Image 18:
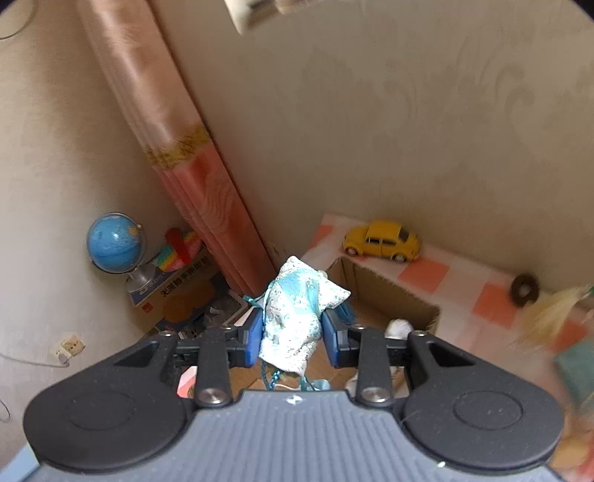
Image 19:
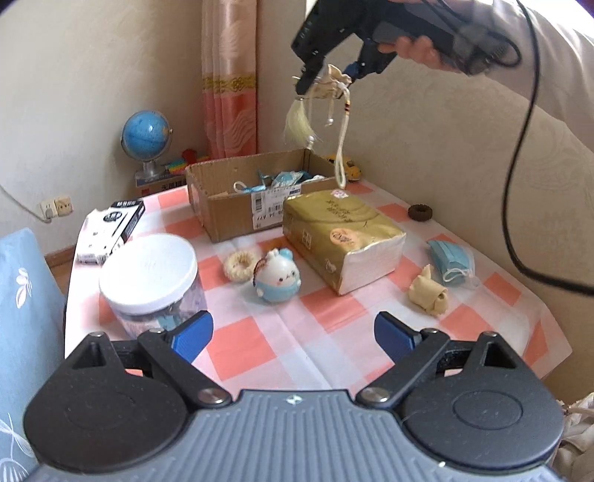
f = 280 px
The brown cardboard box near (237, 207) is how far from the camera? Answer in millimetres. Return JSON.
{"result_mm": 351}
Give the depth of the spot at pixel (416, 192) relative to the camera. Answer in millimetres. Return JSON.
{"result_mm": 475}
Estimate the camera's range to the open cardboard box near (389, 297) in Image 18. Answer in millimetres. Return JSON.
{"result_mm": 269}
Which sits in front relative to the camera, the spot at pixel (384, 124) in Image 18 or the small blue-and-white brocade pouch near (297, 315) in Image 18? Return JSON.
{"result": "small blue-and-white brocade pouch near (297, 315) in Image 18"}
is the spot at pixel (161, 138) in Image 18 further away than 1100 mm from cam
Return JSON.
{"result": false}
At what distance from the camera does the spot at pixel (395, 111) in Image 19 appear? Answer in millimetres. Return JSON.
{"result_mm": 453}
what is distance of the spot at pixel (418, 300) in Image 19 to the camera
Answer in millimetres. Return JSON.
{"result_mm": 283}
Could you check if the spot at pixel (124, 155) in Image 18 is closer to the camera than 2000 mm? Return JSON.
{"result": true}
